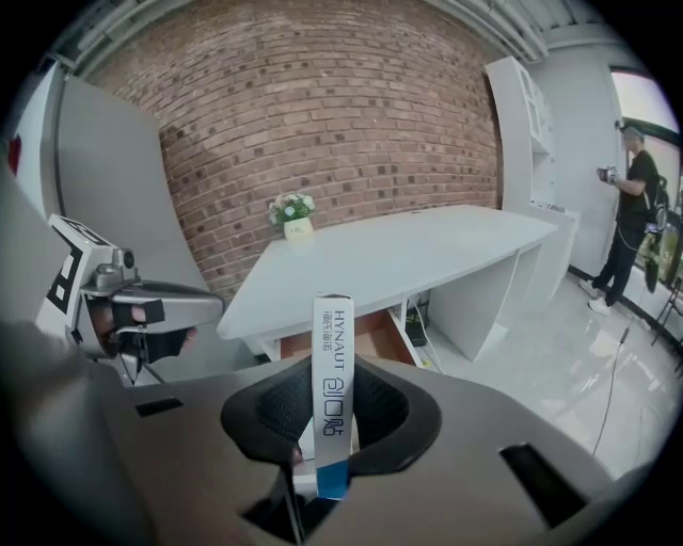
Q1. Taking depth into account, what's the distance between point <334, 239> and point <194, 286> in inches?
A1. ~25.4in

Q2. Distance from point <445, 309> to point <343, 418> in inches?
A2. ~40.1in

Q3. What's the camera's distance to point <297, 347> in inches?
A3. ~16.6in

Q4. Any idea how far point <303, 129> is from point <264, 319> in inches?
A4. ~30.5in

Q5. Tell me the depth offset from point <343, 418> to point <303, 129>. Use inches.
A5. ~18.7in

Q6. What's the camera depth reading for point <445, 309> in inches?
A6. ~34.3in

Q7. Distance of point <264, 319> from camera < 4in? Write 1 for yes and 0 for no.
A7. 0

